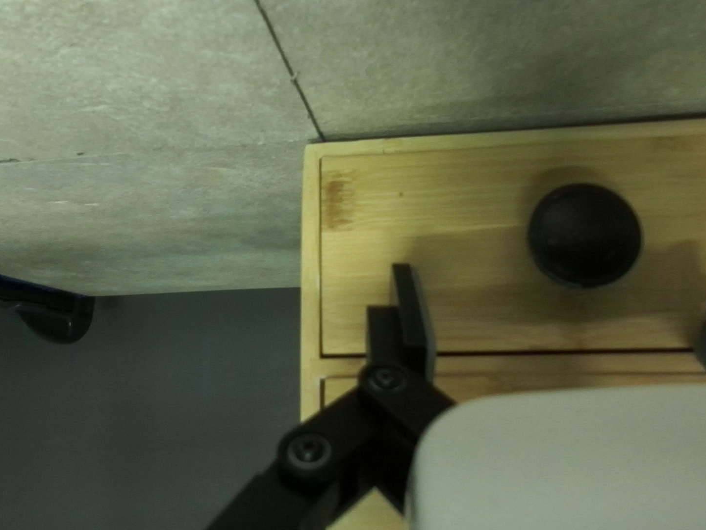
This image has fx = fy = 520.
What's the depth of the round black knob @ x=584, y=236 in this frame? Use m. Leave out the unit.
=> 0.158
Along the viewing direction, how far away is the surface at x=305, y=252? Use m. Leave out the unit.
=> 0.178
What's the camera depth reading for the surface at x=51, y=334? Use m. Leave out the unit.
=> 0.483
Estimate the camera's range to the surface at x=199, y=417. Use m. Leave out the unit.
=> 0.542
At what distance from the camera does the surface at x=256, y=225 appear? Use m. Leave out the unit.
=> 0.299
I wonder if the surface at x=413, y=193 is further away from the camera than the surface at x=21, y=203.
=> No.
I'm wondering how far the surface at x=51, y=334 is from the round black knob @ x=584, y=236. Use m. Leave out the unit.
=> 0.484
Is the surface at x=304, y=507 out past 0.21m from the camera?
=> No.
